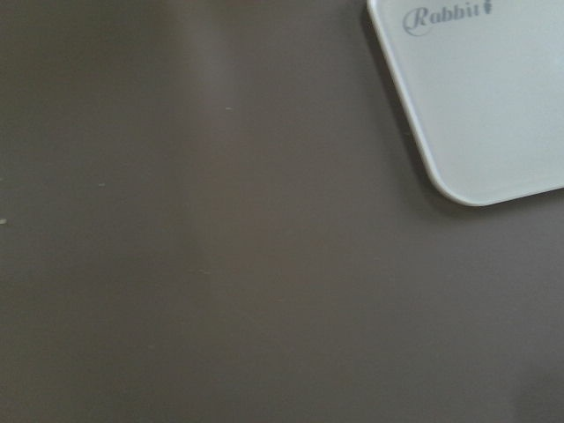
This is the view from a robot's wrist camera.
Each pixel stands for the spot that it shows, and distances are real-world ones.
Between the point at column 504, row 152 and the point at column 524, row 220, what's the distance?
Approximately 0.057 m

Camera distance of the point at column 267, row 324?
Approximately 0.300 m

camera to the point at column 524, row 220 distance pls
Approximately 0.324 m

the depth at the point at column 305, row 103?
Approximately 0.340 m

